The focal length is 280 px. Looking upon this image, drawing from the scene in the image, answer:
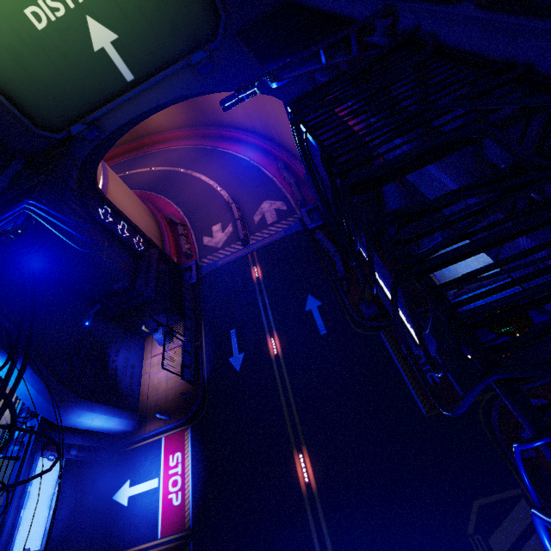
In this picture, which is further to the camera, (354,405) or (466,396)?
(354,405)

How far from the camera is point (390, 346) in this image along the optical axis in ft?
46.4

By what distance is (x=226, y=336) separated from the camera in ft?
60.0

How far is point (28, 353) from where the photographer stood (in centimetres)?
970

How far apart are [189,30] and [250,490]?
18378 millimetres

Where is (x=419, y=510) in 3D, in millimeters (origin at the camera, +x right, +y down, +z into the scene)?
(5459, 8882, 10430)

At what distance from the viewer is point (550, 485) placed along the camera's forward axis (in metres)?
9.46

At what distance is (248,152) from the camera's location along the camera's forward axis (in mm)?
31609

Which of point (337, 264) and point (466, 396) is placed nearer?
point (466, 396)

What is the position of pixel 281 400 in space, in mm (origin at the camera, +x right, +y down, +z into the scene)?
(297, 6650, 14625)

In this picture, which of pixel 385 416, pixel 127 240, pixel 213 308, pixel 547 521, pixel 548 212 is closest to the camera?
pixel 547 521

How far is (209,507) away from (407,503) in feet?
29.0

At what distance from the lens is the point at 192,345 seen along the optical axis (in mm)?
18250

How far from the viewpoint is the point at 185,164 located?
3653cm

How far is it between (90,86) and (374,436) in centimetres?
1747

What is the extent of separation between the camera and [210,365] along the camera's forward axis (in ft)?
57.4

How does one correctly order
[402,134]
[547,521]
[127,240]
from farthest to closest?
[127,240] > [402,134] > [547,521]

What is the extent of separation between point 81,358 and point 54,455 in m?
4.55

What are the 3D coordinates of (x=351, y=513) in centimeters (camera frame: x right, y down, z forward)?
(307, 958, 1109)

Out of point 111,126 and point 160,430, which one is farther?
point 160,430

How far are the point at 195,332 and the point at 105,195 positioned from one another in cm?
1168

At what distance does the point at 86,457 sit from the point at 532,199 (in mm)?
21646

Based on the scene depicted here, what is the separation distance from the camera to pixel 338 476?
11906mm
